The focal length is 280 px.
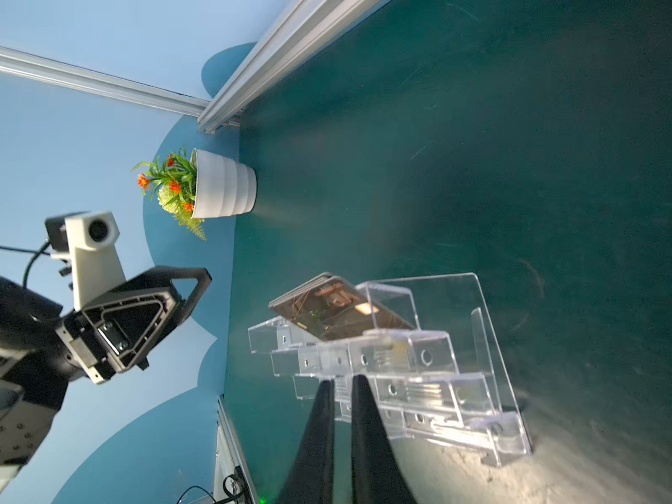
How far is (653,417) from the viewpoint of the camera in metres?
0.133

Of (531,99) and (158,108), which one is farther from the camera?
(158,108)

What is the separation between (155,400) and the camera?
29.37 inches

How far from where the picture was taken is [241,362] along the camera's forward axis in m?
0.660

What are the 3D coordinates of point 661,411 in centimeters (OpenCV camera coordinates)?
(14.2, 6.5, 13.1)

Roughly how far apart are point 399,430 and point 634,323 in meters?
0.183

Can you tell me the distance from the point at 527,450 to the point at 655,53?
0.202 m

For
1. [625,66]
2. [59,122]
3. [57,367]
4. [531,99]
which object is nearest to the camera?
[625,66]

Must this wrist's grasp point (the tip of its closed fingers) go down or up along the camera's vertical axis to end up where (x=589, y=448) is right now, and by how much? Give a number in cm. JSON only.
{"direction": "down", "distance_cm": 4.9}

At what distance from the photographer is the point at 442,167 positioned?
219mm

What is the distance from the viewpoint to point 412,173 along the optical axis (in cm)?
24.3

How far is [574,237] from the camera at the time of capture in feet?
0.502

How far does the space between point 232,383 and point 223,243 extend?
328 millimetres

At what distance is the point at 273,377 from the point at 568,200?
1.558 ft

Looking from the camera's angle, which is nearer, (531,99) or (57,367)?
(531,99)

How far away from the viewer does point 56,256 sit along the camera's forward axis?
0.249 metres

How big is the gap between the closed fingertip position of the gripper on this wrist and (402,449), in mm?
205

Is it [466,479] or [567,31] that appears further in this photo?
[466,479]

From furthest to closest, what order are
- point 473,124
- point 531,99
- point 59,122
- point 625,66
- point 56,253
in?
point 59,122 > point 56,253 > point 473,124 > point 531,99 > point 625,66

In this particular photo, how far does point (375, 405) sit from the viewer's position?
8.0cm

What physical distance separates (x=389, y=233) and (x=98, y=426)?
843 millimetres

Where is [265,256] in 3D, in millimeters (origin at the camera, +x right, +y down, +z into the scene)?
(-134, 6, 540)

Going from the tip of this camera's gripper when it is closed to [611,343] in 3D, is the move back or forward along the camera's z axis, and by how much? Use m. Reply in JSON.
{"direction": "forward", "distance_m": 0.045}

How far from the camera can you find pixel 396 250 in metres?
0.260

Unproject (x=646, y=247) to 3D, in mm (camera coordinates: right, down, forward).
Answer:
(142, -2, 132)

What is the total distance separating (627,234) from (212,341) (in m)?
0.846

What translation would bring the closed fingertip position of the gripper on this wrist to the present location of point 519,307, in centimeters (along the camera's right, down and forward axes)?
(11.4, -1.2, 7.9)
